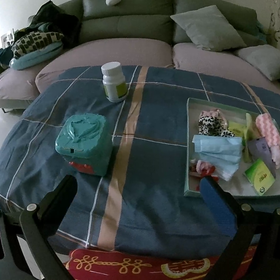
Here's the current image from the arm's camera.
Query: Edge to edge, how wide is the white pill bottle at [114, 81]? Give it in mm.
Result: 58 mm
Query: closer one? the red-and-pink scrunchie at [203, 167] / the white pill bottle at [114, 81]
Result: the red-and-pink scrunchie
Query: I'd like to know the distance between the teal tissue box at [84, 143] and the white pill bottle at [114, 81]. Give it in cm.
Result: 20.7 cm
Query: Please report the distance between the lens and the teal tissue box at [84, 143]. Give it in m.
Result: 0.199 m
